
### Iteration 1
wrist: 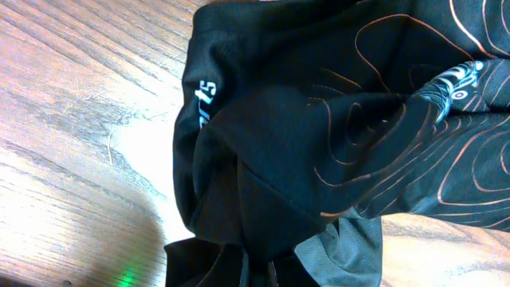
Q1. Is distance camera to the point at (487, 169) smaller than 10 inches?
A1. Yes.


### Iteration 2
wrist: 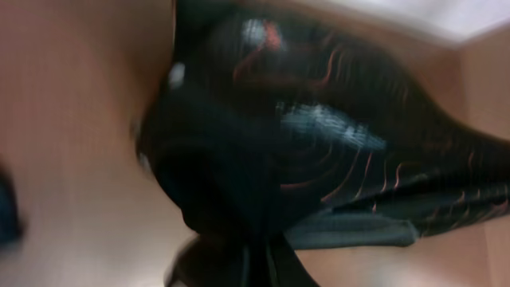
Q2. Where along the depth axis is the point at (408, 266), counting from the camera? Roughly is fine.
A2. About 24 inches.

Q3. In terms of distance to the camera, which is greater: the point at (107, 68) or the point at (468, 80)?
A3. The point at (468, 80).

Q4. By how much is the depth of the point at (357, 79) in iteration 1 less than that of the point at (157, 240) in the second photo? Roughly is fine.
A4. 8 inches.

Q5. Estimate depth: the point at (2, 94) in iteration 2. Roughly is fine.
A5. About 12 inches.

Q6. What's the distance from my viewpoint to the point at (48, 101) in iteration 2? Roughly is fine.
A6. About 13 inches.

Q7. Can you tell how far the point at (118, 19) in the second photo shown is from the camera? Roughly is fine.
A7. About 15 inches.

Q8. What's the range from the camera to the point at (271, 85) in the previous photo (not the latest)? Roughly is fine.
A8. About 6 inches.

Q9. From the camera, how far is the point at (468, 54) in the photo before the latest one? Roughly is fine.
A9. About 6 inches.

